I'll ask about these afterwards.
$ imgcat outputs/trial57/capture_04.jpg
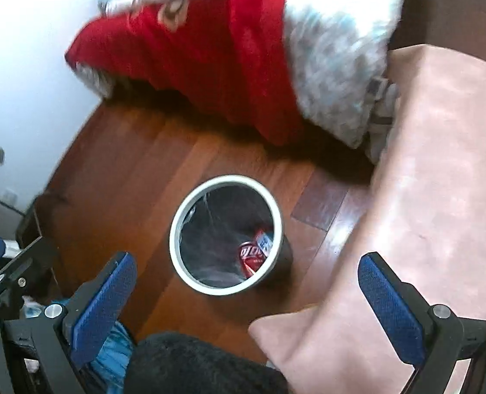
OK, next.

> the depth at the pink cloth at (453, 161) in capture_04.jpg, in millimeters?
255
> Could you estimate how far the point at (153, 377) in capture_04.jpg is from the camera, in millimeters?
288
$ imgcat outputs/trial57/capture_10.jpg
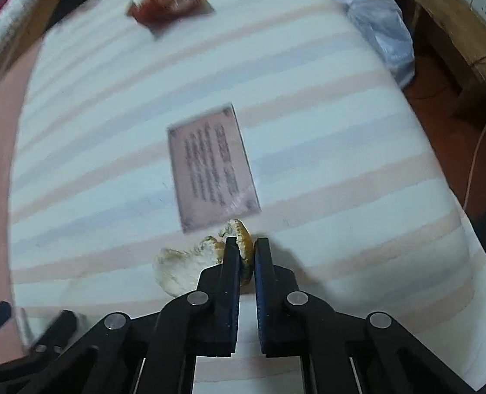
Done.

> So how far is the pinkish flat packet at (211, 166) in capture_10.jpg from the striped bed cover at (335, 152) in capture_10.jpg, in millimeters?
74
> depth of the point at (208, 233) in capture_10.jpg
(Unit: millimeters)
153
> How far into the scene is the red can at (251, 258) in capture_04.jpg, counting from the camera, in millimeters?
721
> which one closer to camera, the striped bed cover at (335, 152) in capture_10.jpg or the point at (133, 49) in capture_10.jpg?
striped bed cover at (335, 152) in capture_10.jpg
